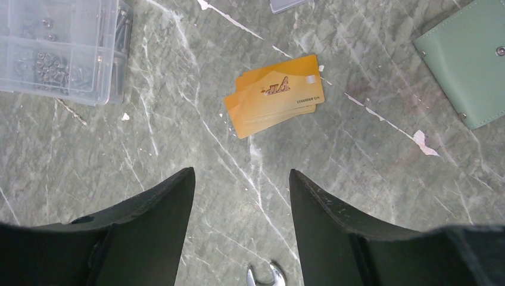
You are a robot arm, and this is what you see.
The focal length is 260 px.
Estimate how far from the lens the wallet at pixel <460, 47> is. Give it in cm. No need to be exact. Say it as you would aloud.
Twenty-four centimetres.

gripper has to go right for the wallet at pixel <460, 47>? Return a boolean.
True

